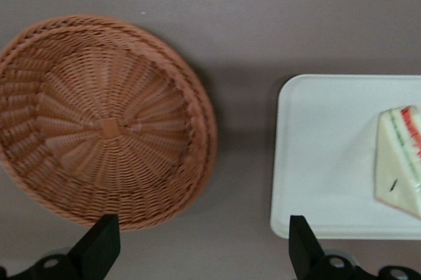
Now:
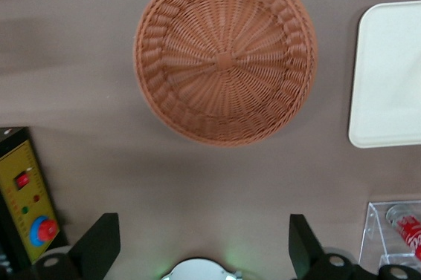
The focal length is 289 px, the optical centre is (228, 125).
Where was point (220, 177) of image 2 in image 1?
[119, 255]
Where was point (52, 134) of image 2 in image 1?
out of view
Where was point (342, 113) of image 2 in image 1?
[264, 195]
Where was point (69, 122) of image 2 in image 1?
out of view
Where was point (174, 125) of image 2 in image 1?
[44, 202]
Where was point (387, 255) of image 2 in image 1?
out of view
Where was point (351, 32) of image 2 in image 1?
[271, 103]
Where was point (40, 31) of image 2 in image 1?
out of view
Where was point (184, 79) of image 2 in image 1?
[65, 143]
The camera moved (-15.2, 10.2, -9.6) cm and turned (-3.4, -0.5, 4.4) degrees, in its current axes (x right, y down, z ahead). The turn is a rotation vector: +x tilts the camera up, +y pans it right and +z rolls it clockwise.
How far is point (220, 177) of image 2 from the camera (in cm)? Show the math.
Same point in image 1: (119, 255)
Lens distortion: small
Corrected for the turn = (119, 255) rotated by (3.4, 0.5, -4.4) degrees = (134, 242)
Disparity in x = 134 − 220 = -86 px
Pixels from centre = 134 − 228 = -94 px
Depth = (focal length × move right − pixels from centre × move ahead) ÷ disparity = (289 × (-15.2) − (-94) × (-9.6)) ÷ (-86) = (-4392.8 − 902.4) ÷ (-86) = -5295.2 ÷ (-86) = 61.6 cm
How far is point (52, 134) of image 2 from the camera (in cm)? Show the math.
Same point in image 1: out of view, so can't triangulate
Depth ≈ 57.2 cm
